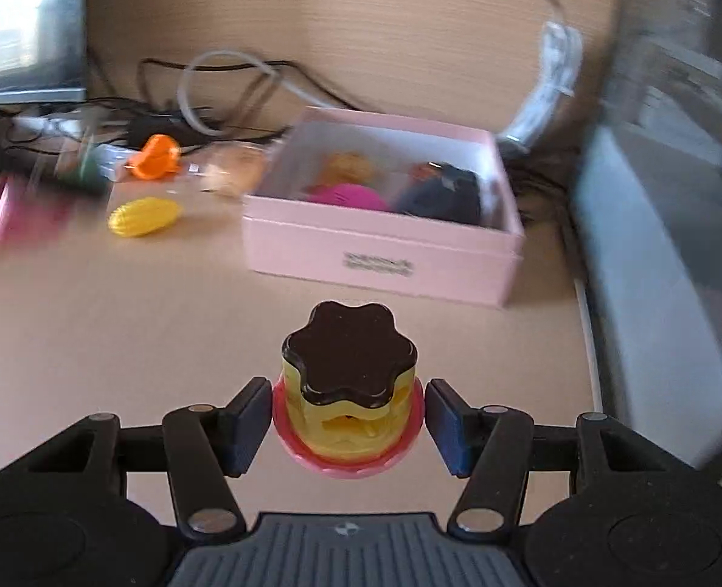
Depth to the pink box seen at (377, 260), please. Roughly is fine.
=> 330 millimeters.
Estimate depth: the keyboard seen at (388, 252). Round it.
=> I can't answer that: there isn't a keyboard in the photo.
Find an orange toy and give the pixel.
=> (156, 157)
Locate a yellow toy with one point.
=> (144, 216)
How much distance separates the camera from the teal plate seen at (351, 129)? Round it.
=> I'd need a view that shows the teal plate, and this one doesn't.
